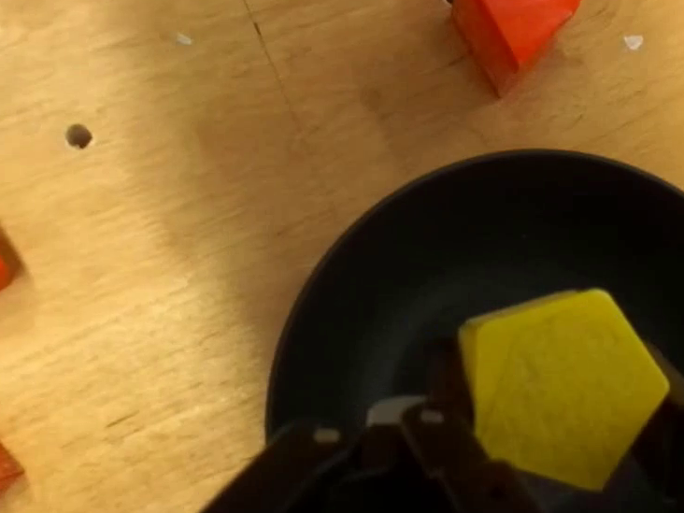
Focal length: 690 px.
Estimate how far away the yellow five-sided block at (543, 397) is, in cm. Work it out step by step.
Real size ~ 4.0 cm
Opposite edges: (474, 410), (665, 376)
Size in pixels = sqrt((665 - 474)**2 + (410 - 376)**2) = 194 px
Depth = focal length * real size / size in pixels = 690 * 4.0 / 194 = 14.2 cm
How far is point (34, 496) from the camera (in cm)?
26.1
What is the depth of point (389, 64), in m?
0.275
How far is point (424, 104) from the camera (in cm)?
27.6
